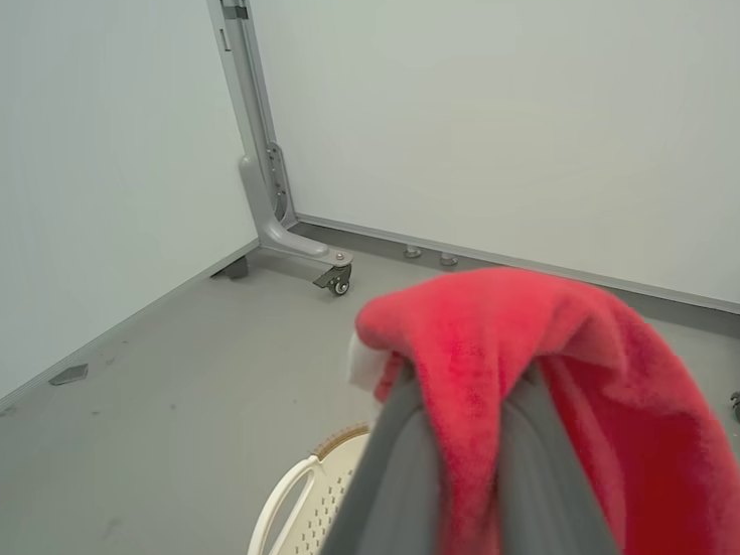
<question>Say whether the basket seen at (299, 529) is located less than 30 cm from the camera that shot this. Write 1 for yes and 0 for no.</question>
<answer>0</answer>
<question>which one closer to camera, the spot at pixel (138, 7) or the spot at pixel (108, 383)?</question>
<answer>the spot at pixel (138, 7)</answer>
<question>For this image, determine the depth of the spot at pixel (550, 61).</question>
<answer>69.7 cm</answer>
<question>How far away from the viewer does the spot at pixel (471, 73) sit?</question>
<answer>77.1 cm</answer>
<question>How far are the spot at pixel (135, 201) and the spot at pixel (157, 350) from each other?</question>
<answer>27.1 cm</answer>
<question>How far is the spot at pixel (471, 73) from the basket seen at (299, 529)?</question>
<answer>67.5 cm</answer>
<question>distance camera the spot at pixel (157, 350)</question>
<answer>93.8 cm</answer>
